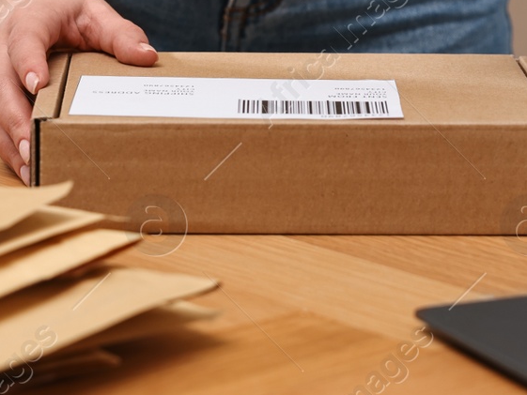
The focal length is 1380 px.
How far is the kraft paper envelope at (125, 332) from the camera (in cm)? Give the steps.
Opposite edges: (31, 383), (203, 307)
True span ≈ 6.7 cm
Span in pixels = sqrt((203 - 31)^2 + (383 - 307)^2) = 188 px
Depth = focal length * true span / span in pixels = 1380 * 6.7 / 188 = 49.2 cm
